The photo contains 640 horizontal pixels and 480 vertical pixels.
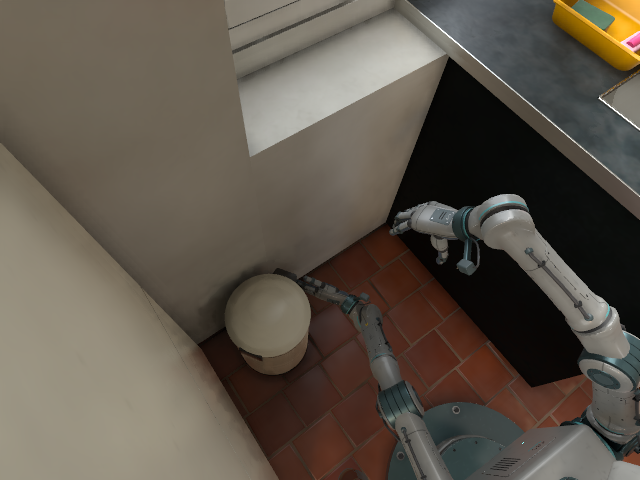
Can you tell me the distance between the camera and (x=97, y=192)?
2.241 feet

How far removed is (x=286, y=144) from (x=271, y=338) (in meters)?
0.56

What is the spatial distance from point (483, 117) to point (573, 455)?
0.77 m

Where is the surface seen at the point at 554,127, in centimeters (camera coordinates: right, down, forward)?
(49.2, -23.6, 88.7)

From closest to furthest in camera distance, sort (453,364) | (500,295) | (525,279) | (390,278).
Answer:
(525,279), (500,295), (453,364), (390,278)

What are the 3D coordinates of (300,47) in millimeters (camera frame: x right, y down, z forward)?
(-46, -454, 997)

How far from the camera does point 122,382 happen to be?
15.00 inches

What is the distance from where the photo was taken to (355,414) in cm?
145.6

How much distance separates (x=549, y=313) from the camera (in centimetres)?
122.7

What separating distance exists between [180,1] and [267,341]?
872mm

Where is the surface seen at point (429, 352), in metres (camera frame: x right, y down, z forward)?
(0.405, 0.416, 1.562)

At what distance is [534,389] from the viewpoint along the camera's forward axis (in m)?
1.52

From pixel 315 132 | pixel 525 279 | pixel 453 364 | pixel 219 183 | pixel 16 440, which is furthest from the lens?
pixel 453 364

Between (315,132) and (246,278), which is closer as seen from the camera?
(315,132)

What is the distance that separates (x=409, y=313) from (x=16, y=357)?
4.928 ft

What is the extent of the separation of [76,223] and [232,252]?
52.3cm

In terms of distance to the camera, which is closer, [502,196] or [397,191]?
[502,196]

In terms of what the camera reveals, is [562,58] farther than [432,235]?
Yes

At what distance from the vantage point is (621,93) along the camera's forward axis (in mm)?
933

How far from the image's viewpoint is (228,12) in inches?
32.22

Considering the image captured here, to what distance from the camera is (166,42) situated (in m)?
0.56

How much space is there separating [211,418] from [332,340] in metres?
0.85

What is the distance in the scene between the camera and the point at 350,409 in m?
1.46
